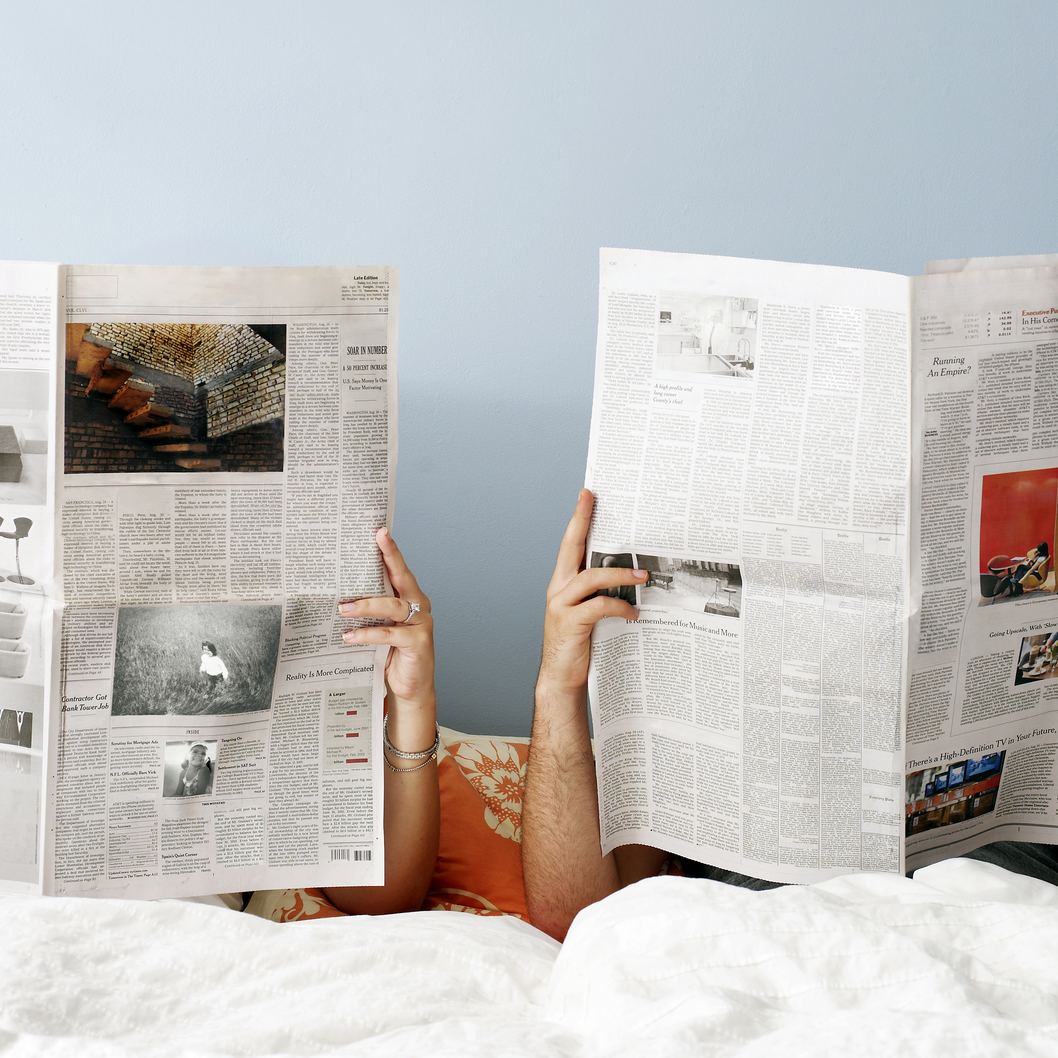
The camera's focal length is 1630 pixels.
Q1. How far is the spot at (1023, 106) located from the photo of brick structure @ (174, 399)? Reply in plain English.
A1. Measured in 3D, the distance from the spot at (1023, 106) to the photo of brick structure @ (174, 399) is 3.4 ft.

Q2. camera to the newspaper @ (78, 566) distance pls
Reply in plain English.
A2. The picture puts the newspaper @ (78, 566) at a depth of 4.8 ft.

Q3. Measure the straight-line distance from the spot at (95, 19) to the newspaper @ (78, 566). Reply in plain English.
A3. The newspaper @ (78, 566) lies at a distance from the spot at (95, 19) of about 2.2 ft.

Q4. Tell me the distance from the viewpoint to the photo of brick structure @ (174, 399). Reply in plain English.
A4. Relative to the camera, the photo of brick structure @ (174, 399) sits at a depth of 4.7 ft.

